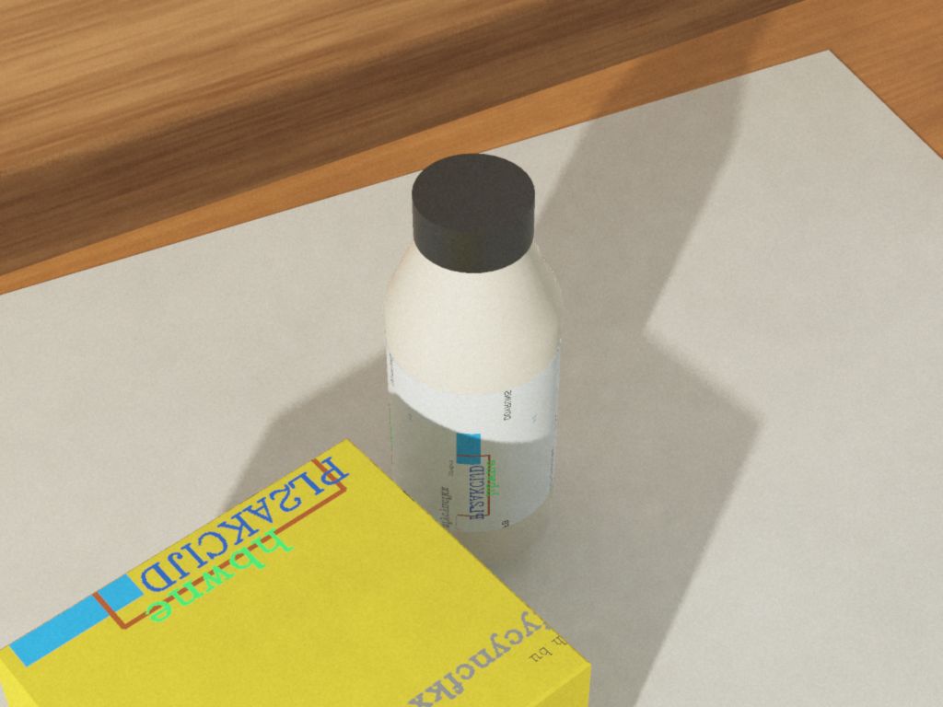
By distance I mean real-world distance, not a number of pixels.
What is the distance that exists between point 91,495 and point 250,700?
0.152m

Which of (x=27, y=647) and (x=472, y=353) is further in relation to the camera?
(x=472, y=353)

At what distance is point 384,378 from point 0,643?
0.463ft

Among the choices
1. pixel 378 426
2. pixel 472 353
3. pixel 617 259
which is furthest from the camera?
pixel 617 259

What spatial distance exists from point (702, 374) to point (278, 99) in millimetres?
474

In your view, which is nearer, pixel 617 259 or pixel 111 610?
pixel 111 610

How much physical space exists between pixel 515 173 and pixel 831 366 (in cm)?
16.2

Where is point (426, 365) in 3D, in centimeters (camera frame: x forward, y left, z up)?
(44.3, 1.1, -0.3)

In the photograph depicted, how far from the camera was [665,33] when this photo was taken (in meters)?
1.082

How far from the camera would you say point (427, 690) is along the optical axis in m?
0.380

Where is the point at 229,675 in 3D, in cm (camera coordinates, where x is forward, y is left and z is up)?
(38.3, 5.2, -7.0)

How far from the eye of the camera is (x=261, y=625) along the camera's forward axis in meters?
0.392

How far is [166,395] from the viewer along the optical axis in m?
0.542

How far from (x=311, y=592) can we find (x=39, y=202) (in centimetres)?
57.7

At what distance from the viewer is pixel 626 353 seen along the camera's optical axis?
1.819 feet

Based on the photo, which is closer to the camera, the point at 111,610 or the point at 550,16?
the point at 111,610

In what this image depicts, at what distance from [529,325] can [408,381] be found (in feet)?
0.119

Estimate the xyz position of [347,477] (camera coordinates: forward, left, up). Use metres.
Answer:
(0.423, 0.030, -0.030)

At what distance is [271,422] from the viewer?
53.4 centimetres

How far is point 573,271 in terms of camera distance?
1.906ft

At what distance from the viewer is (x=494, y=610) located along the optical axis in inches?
15.56

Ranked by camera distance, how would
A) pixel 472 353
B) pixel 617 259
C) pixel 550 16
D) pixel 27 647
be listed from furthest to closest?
pixel 550 16, pixel 617 259, pixel 472 353, pixel 27 647

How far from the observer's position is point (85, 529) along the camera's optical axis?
1.655 ft
